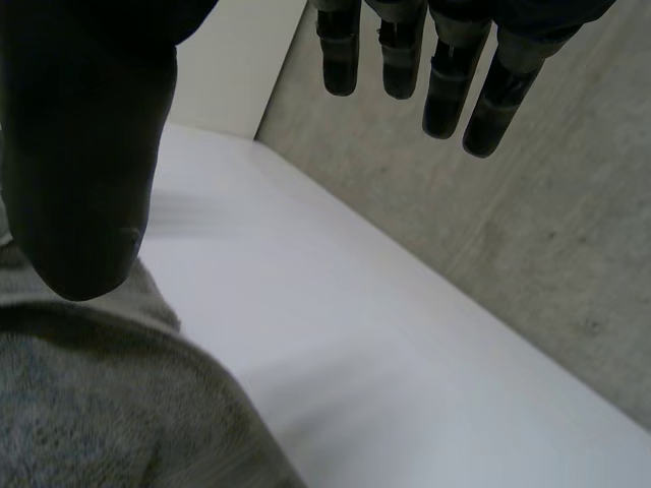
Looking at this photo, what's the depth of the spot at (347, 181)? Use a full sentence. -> The spot at (347, 181) sits 82.1 cm from the camera.
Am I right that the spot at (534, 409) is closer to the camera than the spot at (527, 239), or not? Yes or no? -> Yes.
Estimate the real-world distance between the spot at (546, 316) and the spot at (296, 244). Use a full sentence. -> Going straight from the spot at (546, 316) to the spot at (296, 244) covers 38.7 cm.
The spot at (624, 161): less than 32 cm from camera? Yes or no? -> No.
